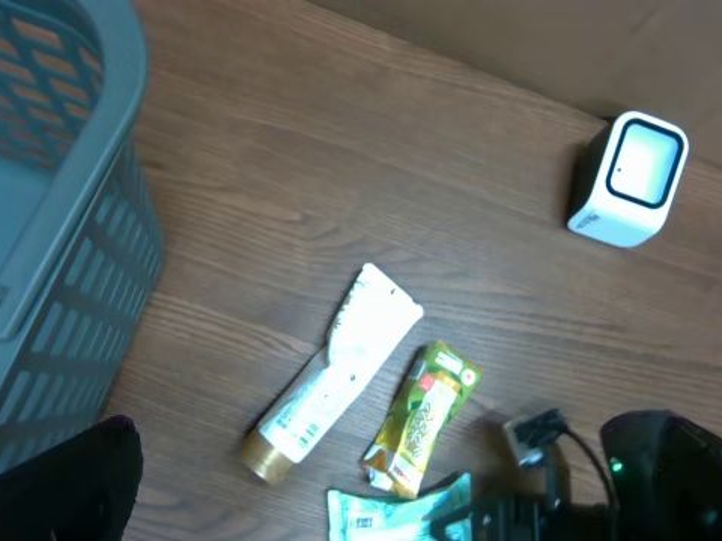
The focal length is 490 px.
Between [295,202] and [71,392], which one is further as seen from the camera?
[295,202]

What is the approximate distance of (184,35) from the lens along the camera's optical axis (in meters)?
0.540

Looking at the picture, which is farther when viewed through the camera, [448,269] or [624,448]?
[448,269]

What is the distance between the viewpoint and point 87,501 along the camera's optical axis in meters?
0.082

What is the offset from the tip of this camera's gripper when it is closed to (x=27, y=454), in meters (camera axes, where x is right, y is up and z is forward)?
(-0.191, -0.069, 0.187)

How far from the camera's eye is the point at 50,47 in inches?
10.75

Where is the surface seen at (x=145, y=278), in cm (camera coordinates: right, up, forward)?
(-17.4, -0.7, 40.5)

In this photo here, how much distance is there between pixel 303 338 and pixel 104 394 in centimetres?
17.1

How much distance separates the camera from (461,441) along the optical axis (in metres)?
0.473

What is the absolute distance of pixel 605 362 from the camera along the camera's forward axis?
0.514 metres

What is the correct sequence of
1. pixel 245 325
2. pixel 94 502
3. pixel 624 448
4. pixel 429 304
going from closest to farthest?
1. pixel 94 502
2. pixel 624 448
3. pixel 245 325
4. pixel 429 304

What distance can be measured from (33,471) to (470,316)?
18.22 inches

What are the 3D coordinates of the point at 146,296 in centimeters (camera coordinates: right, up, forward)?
(-18.5, -2.3, 43.2)

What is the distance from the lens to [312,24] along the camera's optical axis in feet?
1.859

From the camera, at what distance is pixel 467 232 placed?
0.529 metres

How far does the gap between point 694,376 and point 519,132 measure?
342mm

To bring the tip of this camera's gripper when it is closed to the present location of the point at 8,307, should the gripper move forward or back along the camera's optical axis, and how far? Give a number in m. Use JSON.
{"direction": "forward", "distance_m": 0.095}

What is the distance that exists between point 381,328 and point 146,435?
228mm

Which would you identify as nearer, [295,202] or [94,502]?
[94,502]

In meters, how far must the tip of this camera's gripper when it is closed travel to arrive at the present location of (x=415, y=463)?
0.352

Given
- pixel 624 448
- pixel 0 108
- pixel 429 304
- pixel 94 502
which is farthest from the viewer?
pixel 429 304

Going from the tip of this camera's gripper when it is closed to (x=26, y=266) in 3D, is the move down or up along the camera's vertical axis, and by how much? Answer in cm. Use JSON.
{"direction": "up", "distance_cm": 3.5}

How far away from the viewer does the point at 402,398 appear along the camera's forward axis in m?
0.452

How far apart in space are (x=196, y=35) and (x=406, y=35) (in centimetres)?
23.8

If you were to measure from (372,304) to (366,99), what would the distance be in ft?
0.789

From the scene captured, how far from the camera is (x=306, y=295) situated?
1.600 feet

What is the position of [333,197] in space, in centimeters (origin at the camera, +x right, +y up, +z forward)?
(-2.8, 7.7, 51.7)
